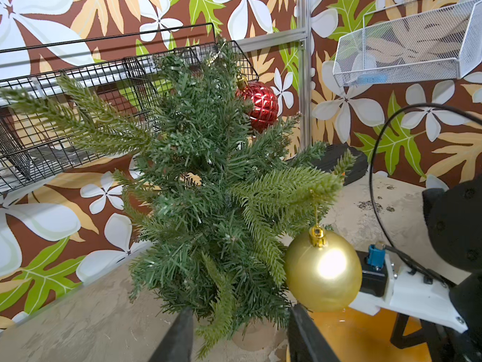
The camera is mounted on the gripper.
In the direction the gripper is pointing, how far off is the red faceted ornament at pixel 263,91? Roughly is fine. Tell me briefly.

Roughly 20 cm.

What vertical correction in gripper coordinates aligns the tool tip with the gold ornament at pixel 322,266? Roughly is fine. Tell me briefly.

Go 3 cm down.

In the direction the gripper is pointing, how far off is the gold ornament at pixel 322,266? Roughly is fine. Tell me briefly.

Roughly 6 cm.

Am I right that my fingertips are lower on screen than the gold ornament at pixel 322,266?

Yes.

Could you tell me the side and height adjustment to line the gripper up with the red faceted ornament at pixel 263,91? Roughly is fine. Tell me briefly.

Go 2 cm to the right and 6 cm up.

